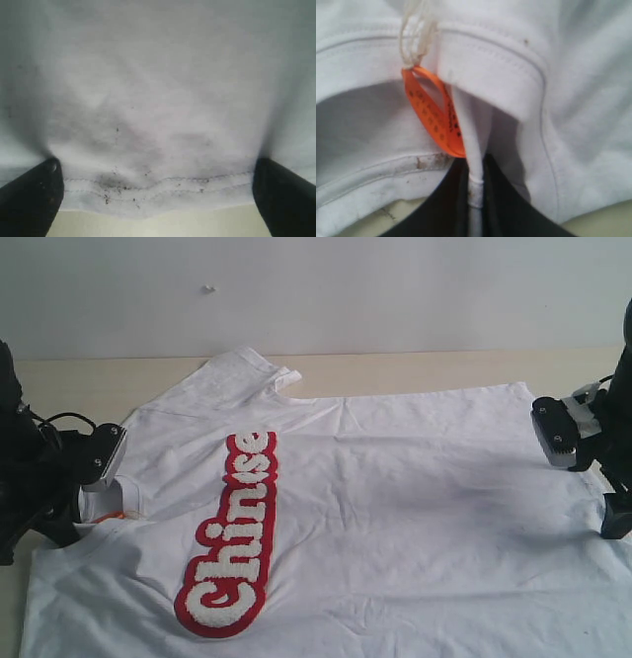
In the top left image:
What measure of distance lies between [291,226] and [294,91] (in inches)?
2.08

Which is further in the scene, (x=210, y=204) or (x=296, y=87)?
(x=210, y=204)

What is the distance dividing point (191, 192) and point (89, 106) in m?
0.066

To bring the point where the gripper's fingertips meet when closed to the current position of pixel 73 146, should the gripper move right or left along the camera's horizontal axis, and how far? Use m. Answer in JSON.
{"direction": "left", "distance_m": 0.041}

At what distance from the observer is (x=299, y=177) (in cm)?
9.6

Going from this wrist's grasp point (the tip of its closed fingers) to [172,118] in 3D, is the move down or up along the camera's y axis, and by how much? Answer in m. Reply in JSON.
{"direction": "up", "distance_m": 0.030}

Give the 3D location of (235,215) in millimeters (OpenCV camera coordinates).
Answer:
(42, 57, 132)

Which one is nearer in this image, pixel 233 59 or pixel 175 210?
pixel 233 59

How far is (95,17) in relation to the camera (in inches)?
3.73

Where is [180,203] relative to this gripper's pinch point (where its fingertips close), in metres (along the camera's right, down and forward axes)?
(0.010, 0.015, 0.007)

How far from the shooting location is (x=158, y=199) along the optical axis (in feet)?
0.408

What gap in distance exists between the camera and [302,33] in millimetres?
94

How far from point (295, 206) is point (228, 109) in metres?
0.044

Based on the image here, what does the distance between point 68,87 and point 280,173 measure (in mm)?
96

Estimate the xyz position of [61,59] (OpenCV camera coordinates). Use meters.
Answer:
(-0.040, -0.021, 0.103)

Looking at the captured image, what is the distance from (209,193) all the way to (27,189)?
8.2 cm

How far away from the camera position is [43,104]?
110 millimetres

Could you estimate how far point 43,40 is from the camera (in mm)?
98

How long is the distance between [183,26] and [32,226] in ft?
0.317

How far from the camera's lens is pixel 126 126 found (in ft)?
0.365

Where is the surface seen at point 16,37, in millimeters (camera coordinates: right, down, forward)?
(-55, -28, 97)

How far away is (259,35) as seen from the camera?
9.5cm

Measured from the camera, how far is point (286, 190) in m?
0.094

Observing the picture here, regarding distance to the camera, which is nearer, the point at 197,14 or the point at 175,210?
the point at 197,14

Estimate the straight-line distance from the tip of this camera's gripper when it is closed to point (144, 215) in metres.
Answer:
0.023
